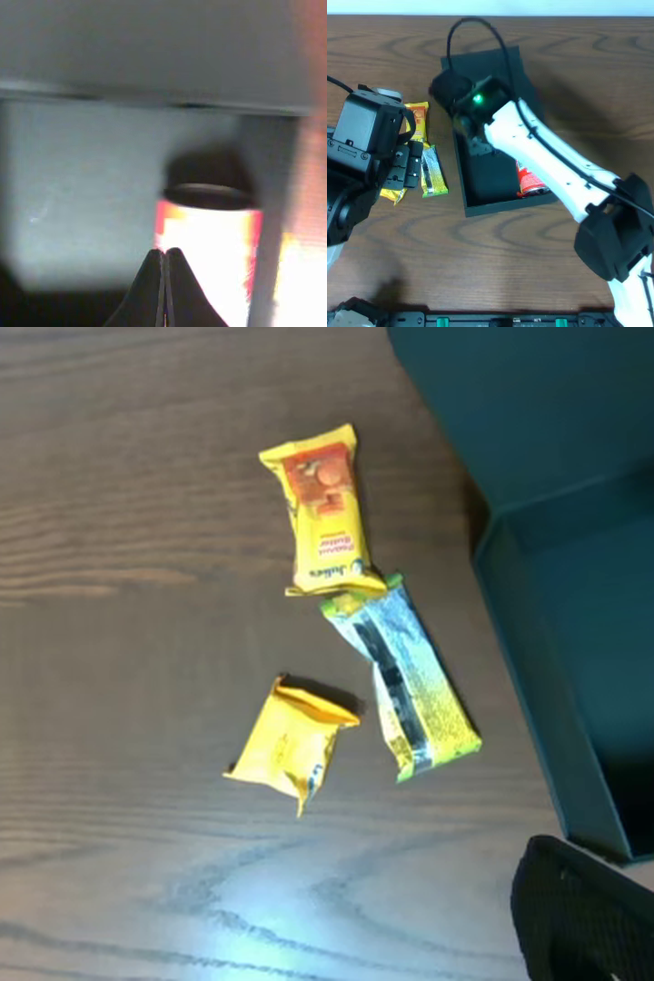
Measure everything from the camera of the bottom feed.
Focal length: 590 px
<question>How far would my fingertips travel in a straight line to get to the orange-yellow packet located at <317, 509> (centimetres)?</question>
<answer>About 31.5 centimetres.</answer>
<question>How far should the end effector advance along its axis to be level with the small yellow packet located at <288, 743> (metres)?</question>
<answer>About 0.232 metres.</answer>
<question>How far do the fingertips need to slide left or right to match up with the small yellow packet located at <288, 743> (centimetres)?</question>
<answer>3.0 centimetres to the right.</answer>
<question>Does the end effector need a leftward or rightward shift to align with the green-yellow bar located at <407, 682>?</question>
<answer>Right.</answer>
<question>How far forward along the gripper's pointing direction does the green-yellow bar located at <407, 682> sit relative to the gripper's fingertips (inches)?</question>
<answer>About 9.5 inches.</answer>
